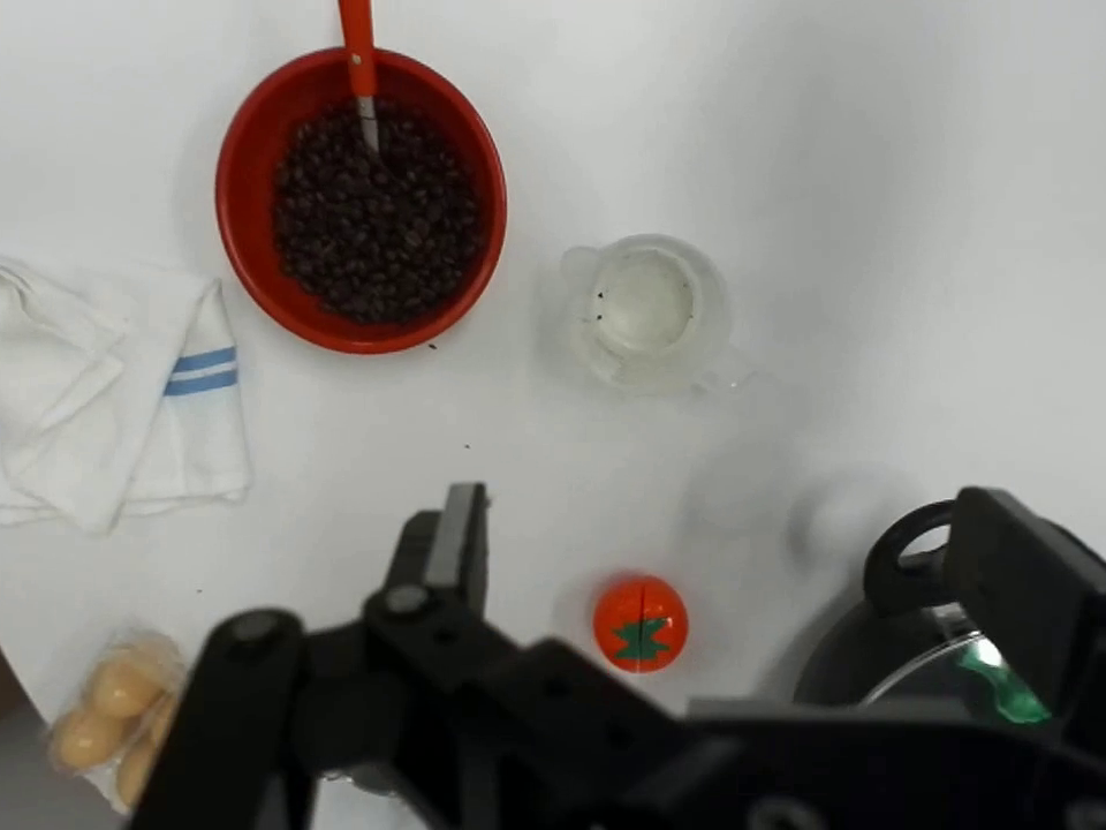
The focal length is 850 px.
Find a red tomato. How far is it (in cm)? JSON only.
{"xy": [641, 624], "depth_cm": 53.0}
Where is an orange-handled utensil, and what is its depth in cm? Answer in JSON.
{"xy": [357, 55], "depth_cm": 43.0}
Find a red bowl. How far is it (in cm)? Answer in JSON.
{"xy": [244, 212], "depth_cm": 48.0}
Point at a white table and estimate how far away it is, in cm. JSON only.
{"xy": [969, 231], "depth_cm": 49.1}
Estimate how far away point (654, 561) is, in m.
0.559
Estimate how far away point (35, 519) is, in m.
0.581
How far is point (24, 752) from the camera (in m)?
1.074
